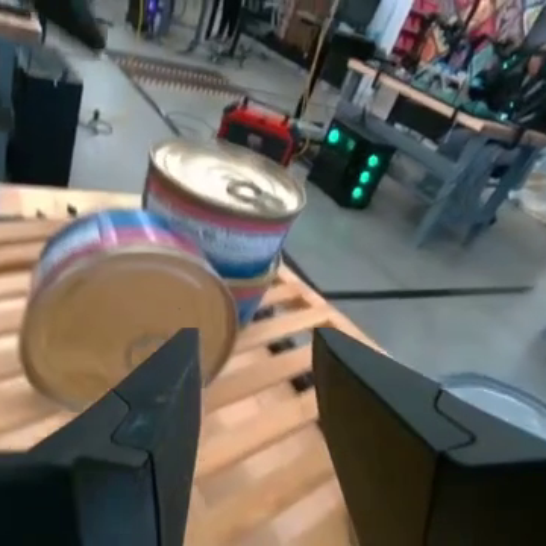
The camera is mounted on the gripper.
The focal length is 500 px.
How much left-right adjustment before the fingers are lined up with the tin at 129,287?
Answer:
Something like 3.9 cm left.
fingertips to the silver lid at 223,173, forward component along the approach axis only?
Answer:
About 17.3 cm along the axis.
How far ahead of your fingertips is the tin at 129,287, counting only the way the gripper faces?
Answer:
7.8 cm or so.
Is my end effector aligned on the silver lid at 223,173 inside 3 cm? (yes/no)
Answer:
Yes.
